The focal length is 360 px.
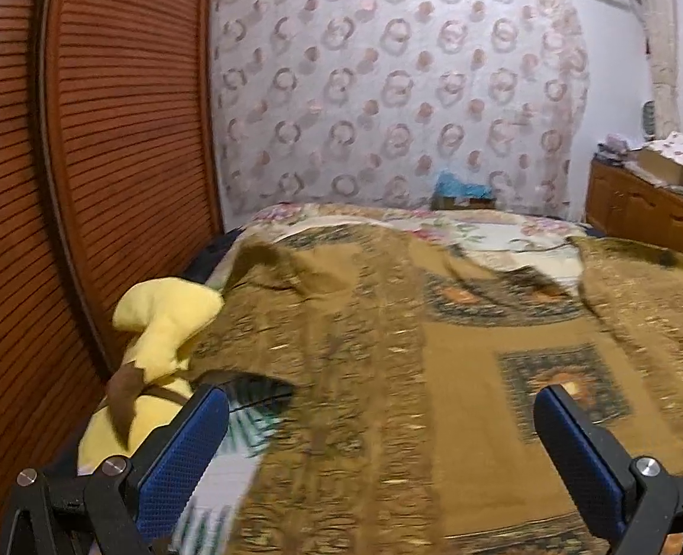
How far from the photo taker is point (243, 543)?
15.1 centimetres

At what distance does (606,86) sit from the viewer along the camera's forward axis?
61.52 inches

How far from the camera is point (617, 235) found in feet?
5.21

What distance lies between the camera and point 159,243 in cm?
88.1

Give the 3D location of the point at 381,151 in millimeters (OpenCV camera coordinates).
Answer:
(211, -704, 1954)

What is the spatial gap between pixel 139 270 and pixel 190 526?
0.76 meters

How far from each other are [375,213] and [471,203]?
69.5 cm

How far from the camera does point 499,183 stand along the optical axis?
1939 mm

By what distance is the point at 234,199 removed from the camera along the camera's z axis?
2141 mm

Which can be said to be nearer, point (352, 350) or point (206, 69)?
point (352, 350)

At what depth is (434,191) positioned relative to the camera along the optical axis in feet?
6.55

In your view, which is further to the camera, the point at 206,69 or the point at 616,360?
the point at 206,69

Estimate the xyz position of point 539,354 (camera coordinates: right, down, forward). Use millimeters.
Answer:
(162, 64, 265)

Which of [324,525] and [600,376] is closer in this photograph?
[324,525]

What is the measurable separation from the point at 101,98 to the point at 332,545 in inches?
32.54

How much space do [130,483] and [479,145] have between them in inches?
84.40

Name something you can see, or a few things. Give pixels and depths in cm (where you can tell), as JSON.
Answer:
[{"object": "louvred wardrobe", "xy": [63, 185]}, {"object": "yellow plush toy", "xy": [158, 339], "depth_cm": 39.9}]

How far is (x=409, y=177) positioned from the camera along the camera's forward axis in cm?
200.5
